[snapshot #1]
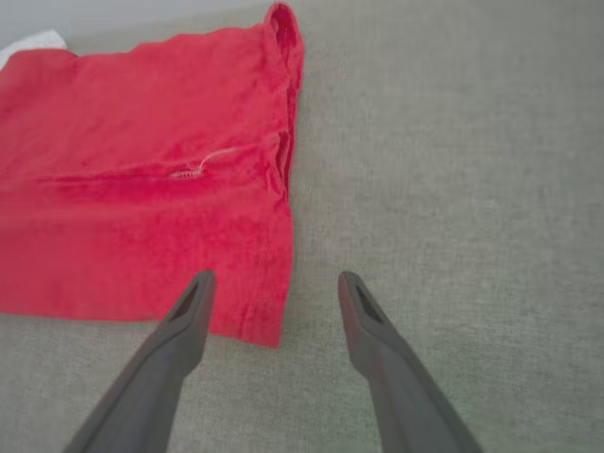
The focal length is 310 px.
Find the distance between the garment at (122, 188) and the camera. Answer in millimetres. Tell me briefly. 184 mm from the camera.
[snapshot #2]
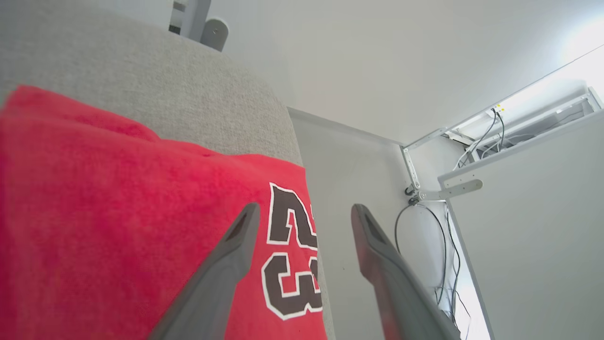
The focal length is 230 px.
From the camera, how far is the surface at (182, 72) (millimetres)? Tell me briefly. Around 225 mm.
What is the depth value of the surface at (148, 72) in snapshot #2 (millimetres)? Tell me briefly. Close to 203 mm.
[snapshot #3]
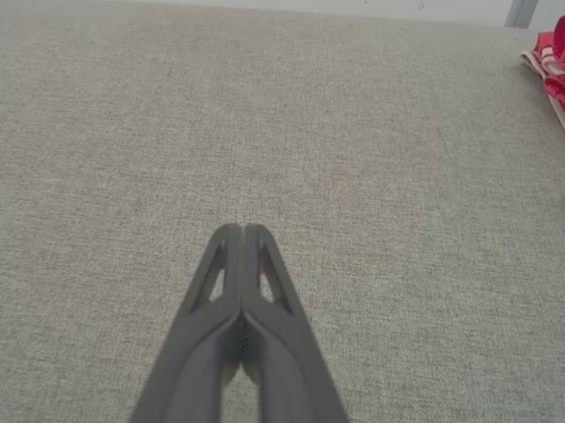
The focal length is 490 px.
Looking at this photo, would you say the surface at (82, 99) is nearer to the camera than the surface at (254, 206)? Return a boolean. False
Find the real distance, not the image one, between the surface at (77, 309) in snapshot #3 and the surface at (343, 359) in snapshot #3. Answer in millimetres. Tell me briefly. approx 96 mm
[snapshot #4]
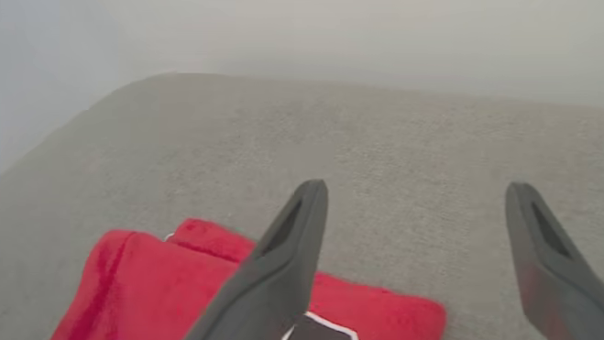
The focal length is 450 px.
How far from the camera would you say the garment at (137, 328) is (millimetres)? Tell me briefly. That's 273 mm.
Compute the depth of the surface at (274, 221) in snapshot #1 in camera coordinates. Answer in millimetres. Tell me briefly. 162 mm, roughly.
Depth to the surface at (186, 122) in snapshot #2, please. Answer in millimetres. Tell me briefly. That's 203 mm.
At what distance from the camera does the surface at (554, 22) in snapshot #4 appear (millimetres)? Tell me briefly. Roughly 425 mm from the viewpoint.
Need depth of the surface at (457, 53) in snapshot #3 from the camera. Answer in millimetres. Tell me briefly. About 344 mm from the camera.
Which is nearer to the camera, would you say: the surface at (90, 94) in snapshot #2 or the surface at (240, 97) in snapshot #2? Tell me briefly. The surface at (90, 94) in snapshot #2 is nearer.
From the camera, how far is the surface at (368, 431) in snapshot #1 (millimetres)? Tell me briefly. That's 136 mm.
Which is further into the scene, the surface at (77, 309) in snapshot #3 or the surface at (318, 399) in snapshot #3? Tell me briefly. The surface at (77, 309) in snapshot #3, I'd say.
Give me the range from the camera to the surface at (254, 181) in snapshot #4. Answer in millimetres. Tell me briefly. That's 407 mm.
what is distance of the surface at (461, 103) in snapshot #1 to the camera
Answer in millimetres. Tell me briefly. I'd say 193 mm.
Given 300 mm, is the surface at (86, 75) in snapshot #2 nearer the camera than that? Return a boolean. True
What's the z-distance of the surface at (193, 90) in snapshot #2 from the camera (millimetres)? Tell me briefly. The depth is 223 mm.
